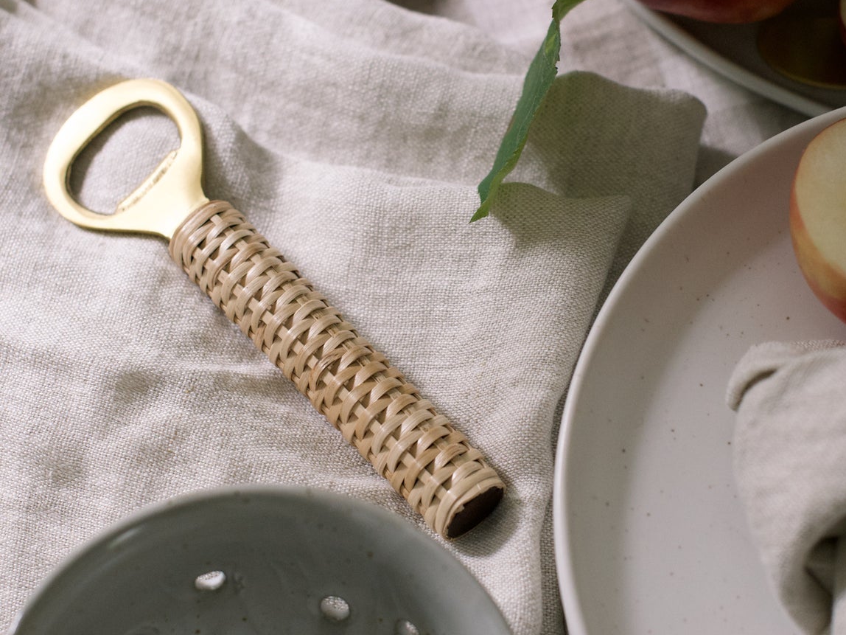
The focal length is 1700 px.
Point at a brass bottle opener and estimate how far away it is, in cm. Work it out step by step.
Pixel: (281, 311)
Opposite edges: (80, 110), (482, 519)
Size in pixels = √((482 − 80)² + (519 − 110)²) = 573 px
Physical size ≈ 14.3 cm
Distance from the camera = focal length × physical size ÷ size in pixels = 1700 × 14.3 ÷ 573 = 42.4 cm
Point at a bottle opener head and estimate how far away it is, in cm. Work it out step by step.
Pixel: (157, 187)
Opposite edges: (48, 150), (201, 171)
Size in pixels = √((201 − 48)² + (171 − 150)²) = 154 px
Physical size ≈ 4.1 cm
Distance from the camera = focal length × physical size ÷ size in pixels = 1700 × 4.1 ÷ 154 = 45.3 cm
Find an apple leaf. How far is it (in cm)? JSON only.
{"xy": [530, 97], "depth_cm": 42.8}
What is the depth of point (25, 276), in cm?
44.6
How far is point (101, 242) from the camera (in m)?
0.451
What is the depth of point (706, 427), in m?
0.413
